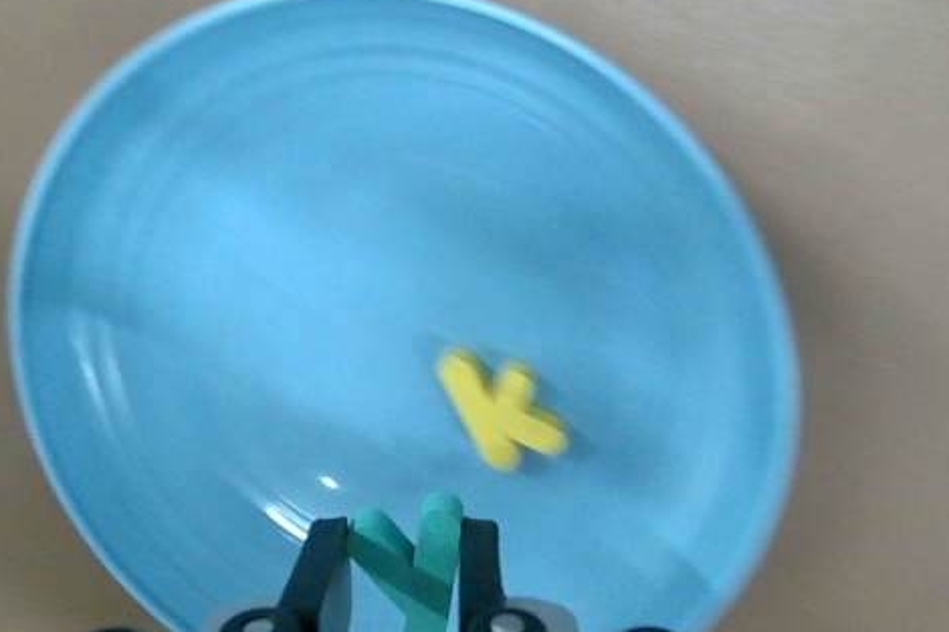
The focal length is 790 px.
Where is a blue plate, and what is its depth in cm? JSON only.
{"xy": [245, 283], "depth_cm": 20.8}
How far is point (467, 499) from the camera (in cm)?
21.5
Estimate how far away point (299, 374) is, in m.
0.213
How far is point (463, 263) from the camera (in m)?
0.197
